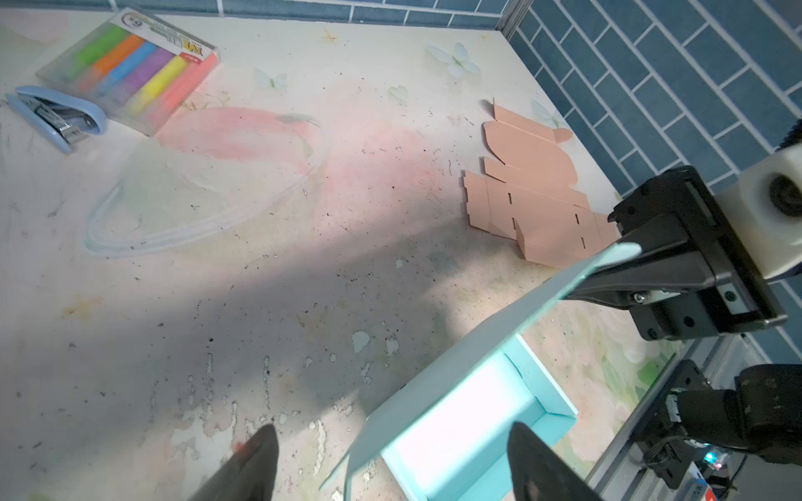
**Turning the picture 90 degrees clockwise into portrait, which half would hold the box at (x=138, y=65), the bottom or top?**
top

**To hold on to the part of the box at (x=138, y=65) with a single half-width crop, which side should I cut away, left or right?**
right

